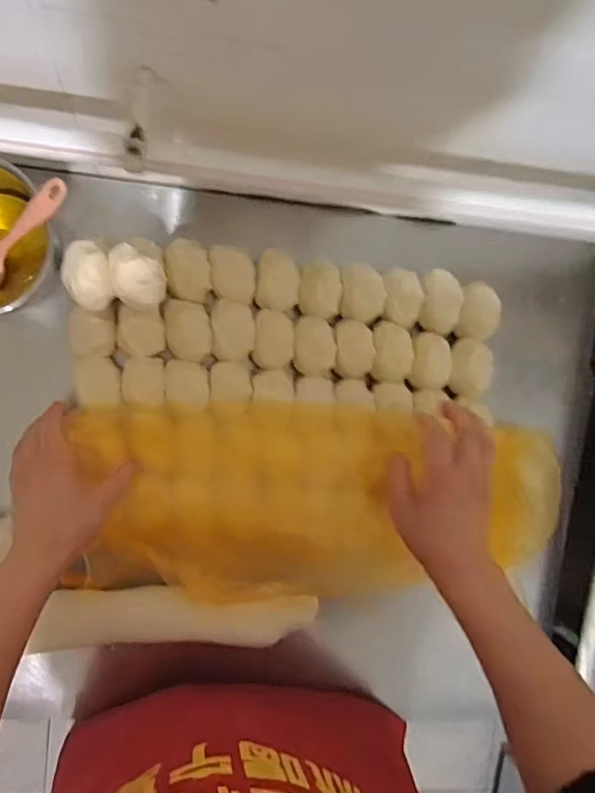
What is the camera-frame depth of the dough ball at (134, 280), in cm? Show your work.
Opposite edges: (140, 241), (140, 310)
Physical span parallel to the image plane ≈ 6.6 cm
Span in pixels = 310 − 241 = 69 px
Focal length ≈ 560 px
Depth = focal length × physical span ÷ span in pixels = 560 × 6.6 ÷ 69 = 53.6 cm
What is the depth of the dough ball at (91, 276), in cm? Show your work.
Opposite edges: (89, 240), (89, 311)
Physical span parallel to the image plane ≈ 6.7 cm
Span in pixels = 311 − 240 = 71 px
Depth = focal length × physical span ÷ span in pixels = 560 × 6.7 ÷ 71 = 52.8 cm
